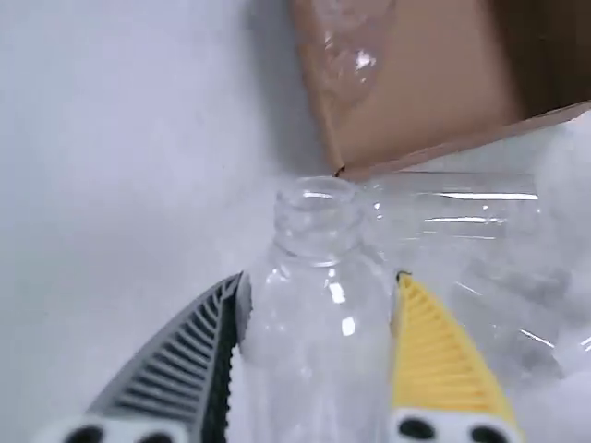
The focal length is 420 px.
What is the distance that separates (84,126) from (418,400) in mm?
265

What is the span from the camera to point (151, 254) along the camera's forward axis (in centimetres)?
27.1

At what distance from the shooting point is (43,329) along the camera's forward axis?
273 millimetres

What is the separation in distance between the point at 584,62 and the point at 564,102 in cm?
2.5

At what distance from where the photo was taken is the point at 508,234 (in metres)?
0.258

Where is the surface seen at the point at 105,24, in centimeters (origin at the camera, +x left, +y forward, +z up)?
(11.8, 27.2, 12.5)

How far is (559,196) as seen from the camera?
0.254 m

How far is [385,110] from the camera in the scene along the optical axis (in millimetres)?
270

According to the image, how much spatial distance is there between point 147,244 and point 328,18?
181 mm

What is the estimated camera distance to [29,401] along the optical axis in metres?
0.271

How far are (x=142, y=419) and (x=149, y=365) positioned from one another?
0.015m

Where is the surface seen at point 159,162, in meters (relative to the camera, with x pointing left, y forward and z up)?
(0.084, 0.272, 0.036)

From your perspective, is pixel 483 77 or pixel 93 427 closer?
pixel 93 427

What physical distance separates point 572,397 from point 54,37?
392mm

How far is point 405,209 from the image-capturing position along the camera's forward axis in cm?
26.1

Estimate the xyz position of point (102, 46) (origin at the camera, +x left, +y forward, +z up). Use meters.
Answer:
(0.120, 0.272, 0.111)

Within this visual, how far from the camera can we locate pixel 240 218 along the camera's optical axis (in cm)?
27.0

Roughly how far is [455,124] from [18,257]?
0.974 feet

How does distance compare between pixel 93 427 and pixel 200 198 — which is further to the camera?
pixel 200 198

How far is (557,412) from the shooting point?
0.248m

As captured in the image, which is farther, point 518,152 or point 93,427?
point 518,152
